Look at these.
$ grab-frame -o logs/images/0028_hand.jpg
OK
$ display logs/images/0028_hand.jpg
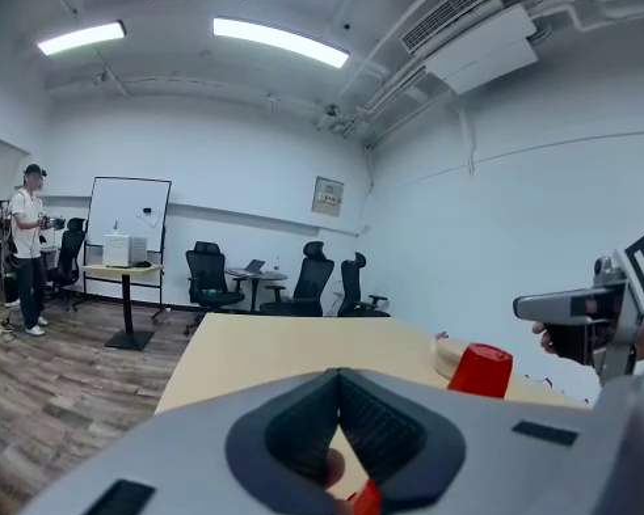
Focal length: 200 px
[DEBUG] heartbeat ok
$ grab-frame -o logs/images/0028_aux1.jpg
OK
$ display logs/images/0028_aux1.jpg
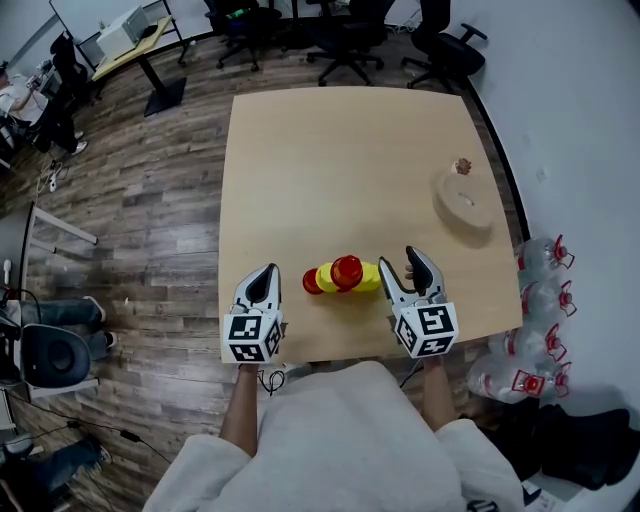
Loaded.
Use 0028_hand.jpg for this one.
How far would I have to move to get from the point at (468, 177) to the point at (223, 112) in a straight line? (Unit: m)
About 3.15 m.
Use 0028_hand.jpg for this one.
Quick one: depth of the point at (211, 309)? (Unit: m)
About 2.48 m.
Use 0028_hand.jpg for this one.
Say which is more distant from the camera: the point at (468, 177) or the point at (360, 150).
It's the point at (360, 150).
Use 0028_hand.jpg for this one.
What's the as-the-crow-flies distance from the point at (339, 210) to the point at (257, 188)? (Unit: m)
The distance is about 1.23 m.
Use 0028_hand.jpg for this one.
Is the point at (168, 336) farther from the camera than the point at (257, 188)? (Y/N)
N
